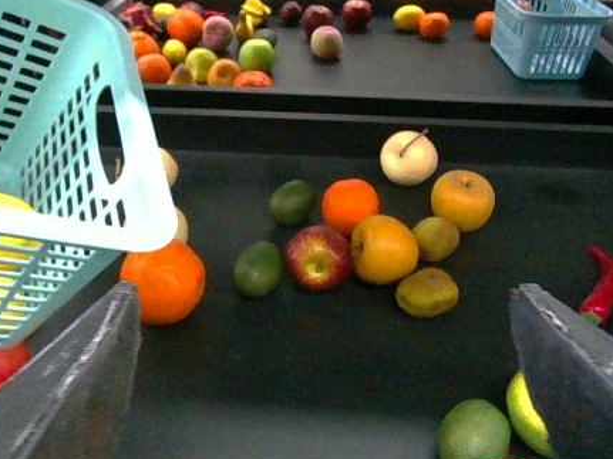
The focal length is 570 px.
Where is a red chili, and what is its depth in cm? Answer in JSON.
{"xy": [602, 299], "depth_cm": 67.3}
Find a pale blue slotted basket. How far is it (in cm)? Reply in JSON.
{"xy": [26, 56], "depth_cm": 52.7}
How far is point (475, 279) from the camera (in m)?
0.737
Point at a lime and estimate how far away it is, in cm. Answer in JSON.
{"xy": [475, 432], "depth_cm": 49.4}
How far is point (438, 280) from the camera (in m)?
0.673
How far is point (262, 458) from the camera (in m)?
0.521
